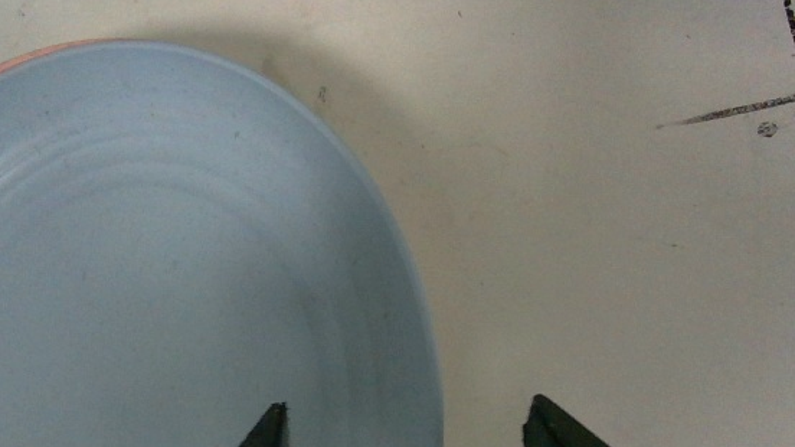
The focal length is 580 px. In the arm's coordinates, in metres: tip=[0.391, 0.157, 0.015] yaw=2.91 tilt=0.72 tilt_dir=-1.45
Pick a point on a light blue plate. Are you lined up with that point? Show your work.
Light blue plate: at (134, 253)
Going straight down, the gripper lands at: (419, 398)
Gap right in the image ≈ -0.100 m
Gap up in the image ≈ 0.045 m
Image right, in the arm's axes = (cos(yaw), sin(yaw)) = (cos(2.91), sin(2.91)) = (-0.973, 0.230)
Image up, in the arm's axes = (-sin(yaw), cos(yaw)) = (-0.230, -0.973)
Move = gap right × image right + gap up × image up = -0.100 × (-0.973, 0.230) + 0.045 × (-0.230, -0.973) = (0.087, -0.067) m
New position = tip + move = (0.391, 0.157) + (0.087, -0.067) = (0.478, 0.090) m
Length of the move = √(0.087² + (-0.067)²) = 0.110 m
Lined up (within 0.02 m)? 0.110 ≥ 0.02, so no
